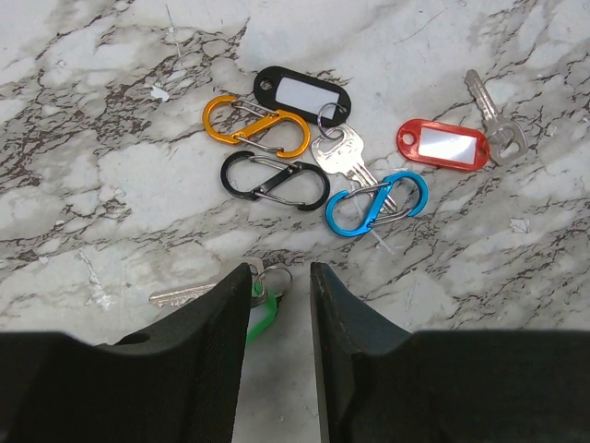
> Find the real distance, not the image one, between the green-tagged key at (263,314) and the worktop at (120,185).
8.8 cm
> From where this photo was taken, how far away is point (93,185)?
16.4 cm
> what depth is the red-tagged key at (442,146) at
18.2 cm
